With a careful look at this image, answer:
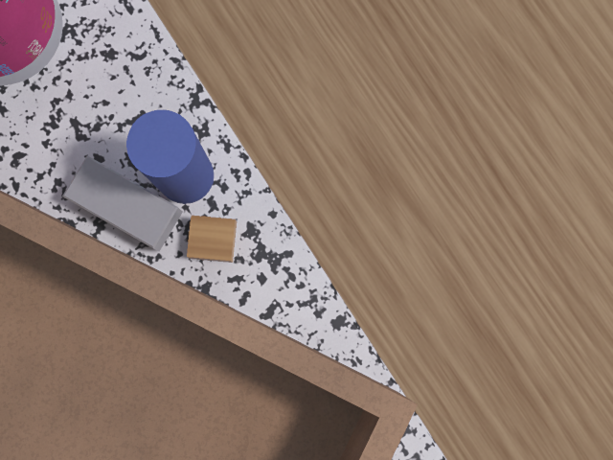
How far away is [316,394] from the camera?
0.444 metres

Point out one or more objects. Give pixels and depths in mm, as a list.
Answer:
- block (123, 203): 438 mm

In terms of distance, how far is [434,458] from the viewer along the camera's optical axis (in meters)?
0.444

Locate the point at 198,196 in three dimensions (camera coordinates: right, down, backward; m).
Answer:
(-0.056, -0.017, -0.449)

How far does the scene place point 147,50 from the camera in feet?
1.533

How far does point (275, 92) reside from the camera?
4.041ft

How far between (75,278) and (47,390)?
5.9 cm

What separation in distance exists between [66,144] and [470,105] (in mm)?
862

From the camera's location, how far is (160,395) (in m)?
0.443

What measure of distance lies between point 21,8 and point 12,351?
0.566ft

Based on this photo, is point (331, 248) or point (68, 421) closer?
point (68, 421)

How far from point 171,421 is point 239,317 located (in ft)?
0.319

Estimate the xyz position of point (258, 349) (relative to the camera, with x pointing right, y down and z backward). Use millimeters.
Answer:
(-21, 52, -375)

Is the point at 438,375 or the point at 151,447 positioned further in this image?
the point at 438,375

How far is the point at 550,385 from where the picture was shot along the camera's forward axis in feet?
3.896

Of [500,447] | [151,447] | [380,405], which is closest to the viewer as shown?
[380,405]

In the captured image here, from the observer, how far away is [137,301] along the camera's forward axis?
449mm

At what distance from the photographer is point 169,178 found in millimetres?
382
